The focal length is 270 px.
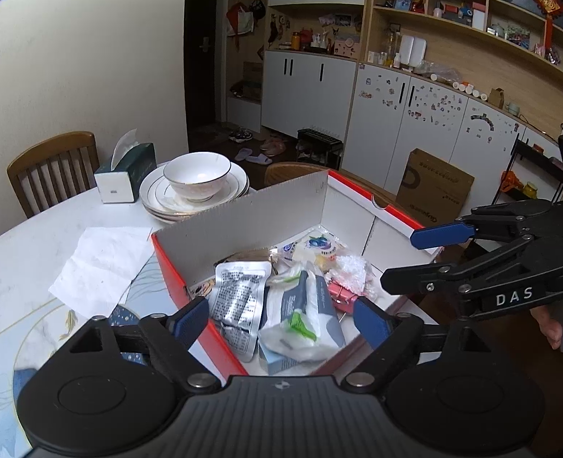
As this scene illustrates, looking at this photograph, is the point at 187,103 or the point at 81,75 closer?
the point at 81,75

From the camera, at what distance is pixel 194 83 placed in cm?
261.6

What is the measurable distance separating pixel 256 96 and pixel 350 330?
2673 millimetres

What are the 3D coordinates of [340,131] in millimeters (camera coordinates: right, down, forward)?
(464, -764, 1995)

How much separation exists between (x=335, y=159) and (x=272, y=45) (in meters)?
1.304

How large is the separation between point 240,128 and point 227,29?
3.913 feet

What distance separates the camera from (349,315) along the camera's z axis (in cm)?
32.5

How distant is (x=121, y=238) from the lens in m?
0.408

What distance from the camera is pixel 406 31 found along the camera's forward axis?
1.460 metres

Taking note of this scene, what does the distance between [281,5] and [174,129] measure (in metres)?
1.641

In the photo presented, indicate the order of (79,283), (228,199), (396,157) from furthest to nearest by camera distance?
1. (396,157)
2. (228,199)
3. (79,283)

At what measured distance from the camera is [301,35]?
206.2 centimetres

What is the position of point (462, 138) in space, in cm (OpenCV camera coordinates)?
(111.8, -57.1, 133.8)

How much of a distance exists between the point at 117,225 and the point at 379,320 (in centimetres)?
48.1

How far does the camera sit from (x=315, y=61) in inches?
73.35

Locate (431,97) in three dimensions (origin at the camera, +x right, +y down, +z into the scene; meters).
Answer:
(0.945, -0.838, 1.379)

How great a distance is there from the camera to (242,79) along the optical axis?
101.05 inches

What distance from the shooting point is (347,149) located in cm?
203.1

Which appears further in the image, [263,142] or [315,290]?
[263,142]

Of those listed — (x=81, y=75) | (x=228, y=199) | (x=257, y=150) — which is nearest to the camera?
(x=228, y=199)

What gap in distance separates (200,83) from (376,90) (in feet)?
6.589

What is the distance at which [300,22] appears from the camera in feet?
6.741

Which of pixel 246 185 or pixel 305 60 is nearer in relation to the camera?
pixel 246 185
